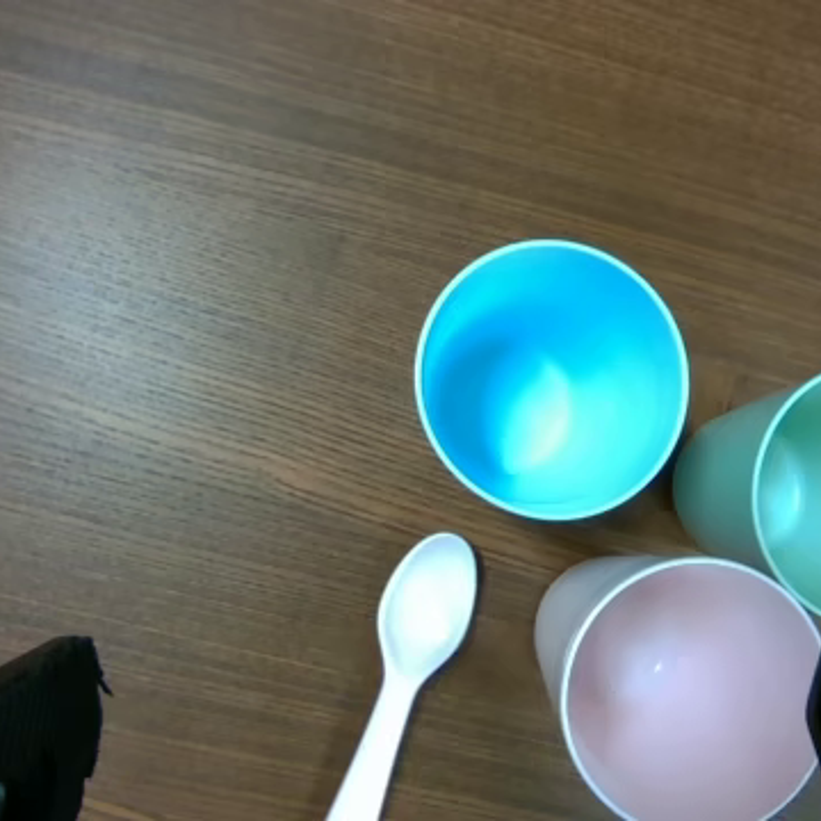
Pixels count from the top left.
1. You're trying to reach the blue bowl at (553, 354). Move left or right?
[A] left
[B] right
[B]
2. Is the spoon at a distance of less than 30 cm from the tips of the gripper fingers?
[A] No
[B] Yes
[B]
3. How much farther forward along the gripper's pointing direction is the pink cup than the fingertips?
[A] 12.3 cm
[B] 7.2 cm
[A]
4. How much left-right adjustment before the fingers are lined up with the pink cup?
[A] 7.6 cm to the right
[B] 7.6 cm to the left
[A]
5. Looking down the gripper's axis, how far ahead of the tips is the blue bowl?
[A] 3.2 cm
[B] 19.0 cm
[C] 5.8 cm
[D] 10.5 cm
[B]
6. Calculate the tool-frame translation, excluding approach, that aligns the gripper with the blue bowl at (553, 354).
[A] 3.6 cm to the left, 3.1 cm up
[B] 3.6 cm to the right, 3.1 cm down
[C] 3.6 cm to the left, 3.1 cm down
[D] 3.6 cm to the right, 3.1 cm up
[B]
